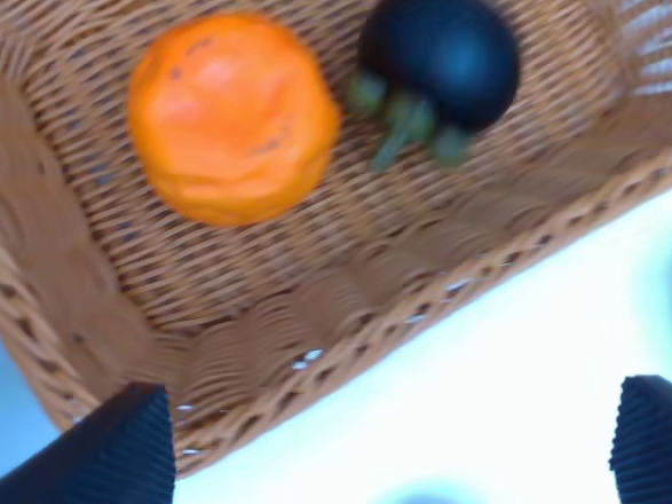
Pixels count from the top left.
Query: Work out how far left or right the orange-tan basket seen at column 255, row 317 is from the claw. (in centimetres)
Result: left by 5.0
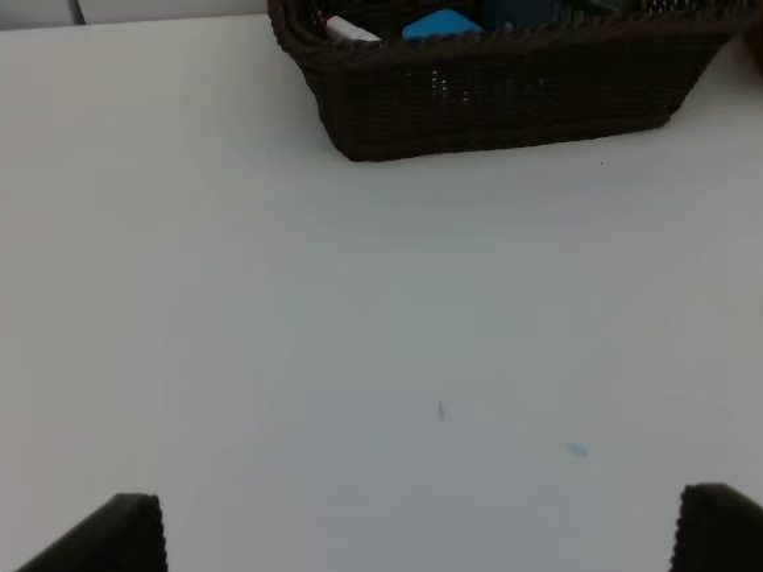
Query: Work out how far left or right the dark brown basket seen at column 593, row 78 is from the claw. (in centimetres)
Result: right by 11.5
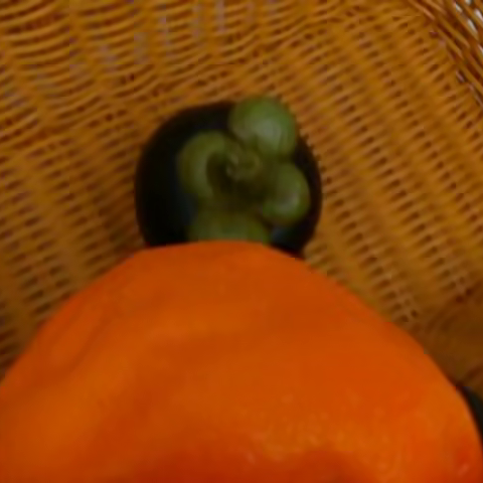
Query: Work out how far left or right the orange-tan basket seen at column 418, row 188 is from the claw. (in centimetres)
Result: right by 8.4
